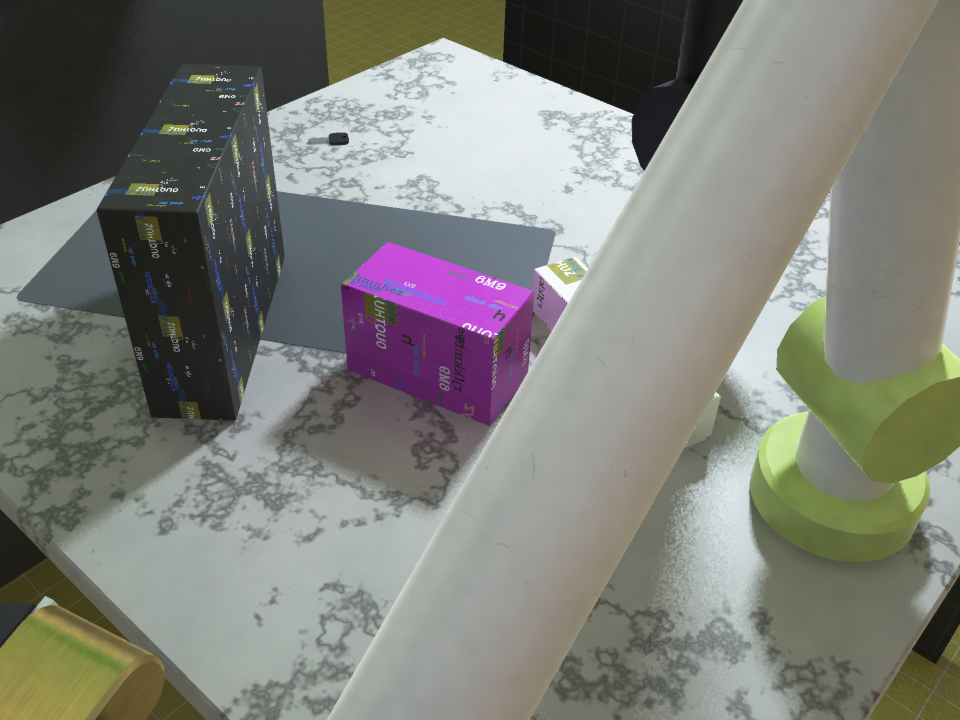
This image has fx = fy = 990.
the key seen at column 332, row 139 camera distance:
985 mm.
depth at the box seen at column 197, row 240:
590 mm.
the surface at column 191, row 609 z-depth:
573 mm.
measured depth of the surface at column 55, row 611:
428 mm.
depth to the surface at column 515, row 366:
698 mm.
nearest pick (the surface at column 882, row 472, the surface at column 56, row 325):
The surface at column 882, row 472.
